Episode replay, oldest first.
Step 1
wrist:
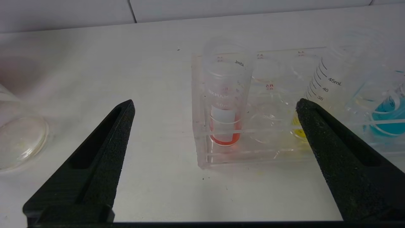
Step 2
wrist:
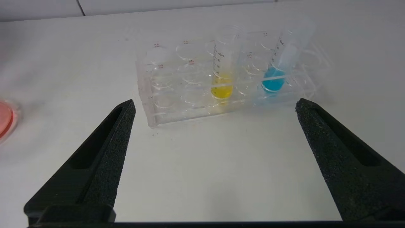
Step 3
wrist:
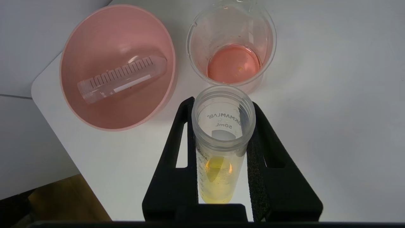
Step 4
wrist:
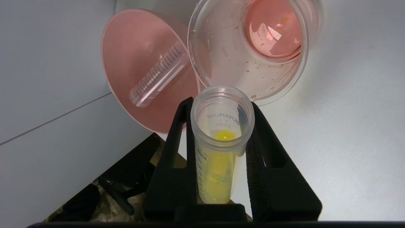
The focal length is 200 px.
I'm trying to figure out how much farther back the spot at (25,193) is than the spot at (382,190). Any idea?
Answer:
17.9 cm
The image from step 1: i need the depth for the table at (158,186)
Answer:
19.6 cm
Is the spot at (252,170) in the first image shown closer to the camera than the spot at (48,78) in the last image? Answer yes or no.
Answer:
Yes
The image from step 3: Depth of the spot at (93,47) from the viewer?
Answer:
27.5 cm
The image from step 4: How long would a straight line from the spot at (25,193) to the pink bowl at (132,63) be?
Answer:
36.9 cm
